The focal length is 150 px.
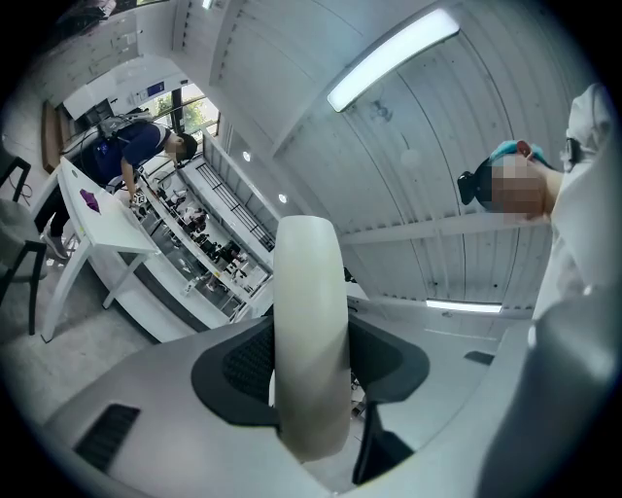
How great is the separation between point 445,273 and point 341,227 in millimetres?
1918

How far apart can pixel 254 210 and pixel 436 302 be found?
306.1 centimetres

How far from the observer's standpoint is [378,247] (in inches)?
98.58

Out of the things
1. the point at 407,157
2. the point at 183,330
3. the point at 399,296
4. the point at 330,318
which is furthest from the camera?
the point at 399,296

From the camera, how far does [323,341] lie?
0.07 metres

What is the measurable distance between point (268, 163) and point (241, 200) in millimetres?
829

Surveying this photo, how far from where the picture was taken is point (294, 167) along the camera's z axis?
231.4 centimetres

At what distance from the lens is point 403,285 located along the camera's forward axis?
277.0 centimetres

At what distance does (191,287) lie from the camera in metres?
1.10

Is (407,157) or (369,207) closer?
(407,157)

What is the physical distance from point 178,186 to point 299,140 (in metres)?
5.63

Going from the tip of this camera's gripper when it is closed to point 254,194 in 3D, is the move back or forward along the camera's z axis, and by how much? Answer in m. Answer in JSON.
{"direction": "forward", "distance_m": 1.423}

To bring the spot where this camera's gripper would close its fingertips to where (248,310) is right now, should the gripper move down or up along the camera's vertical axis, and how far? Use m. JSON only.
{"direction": "down", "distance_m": 0.767}

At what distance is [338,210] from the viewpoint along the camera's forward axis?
8.116 ft

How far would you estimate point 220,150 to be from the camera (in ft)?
4.25

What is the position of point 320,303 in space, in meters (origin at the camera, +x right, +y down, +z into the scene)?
(0.006, 0.033, 0.081)

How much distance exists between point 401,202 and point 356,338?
205.6cm

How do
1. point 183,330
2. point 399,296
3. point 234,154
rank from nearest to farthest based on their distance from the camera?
1. point 183,330
2. point 399,296
3. point 234,154

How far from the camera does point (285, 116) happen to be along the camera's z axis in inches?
64.64

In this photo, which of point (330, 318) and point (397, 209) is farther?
point (397, 209)

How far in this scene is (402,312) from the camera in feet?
11.49

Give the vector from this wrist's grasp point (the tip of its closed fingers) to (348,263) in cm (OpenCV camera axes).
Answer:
(82.5, 30.6, 295.0)

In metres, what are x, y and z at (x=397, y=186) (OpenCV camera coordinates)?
(1.073, -0.728, 1.548)

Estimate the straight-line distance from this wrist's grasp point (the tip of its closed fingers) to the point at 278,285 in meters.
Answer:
0.04

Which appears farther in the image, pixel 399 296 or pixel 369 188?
pixel 399 296

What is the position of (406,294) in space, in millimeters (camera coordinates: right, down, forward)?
(2221, 1096, 2906)

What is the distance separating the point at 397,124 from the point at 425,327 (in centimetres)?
491.2
